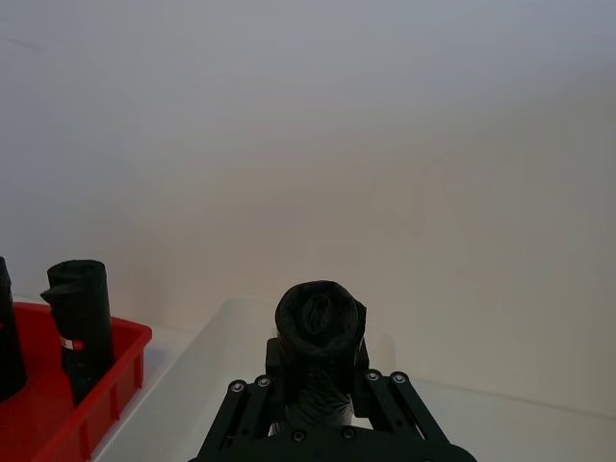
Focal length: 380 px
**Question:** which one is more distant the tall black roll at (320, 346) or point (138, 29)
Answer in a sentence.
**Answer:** In terms of distance to the camera, between the tall black roll at (320, 346) and point (138, 29) the larger belongs to point (138, 29).

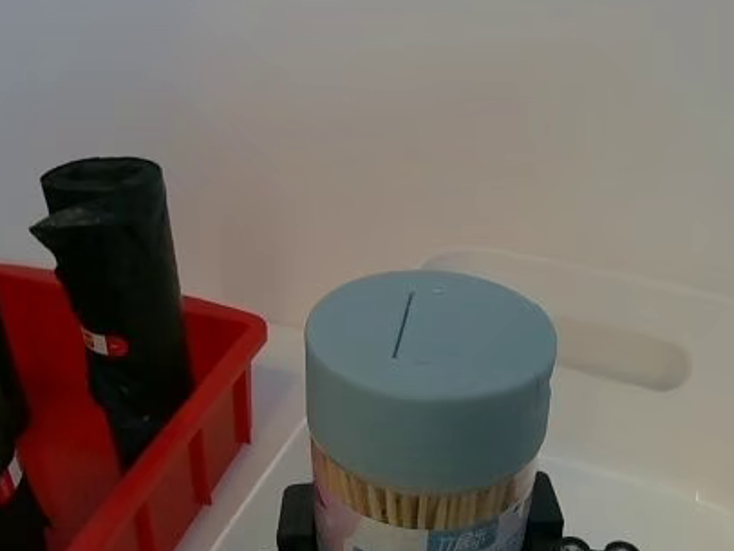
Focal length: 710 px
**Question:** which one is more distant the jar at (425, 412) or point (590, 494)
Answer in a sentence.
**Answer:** In terms of distance to the camera, between the jar at (425, 412) and point (590, 494) the larger belongs to point (590, 494).

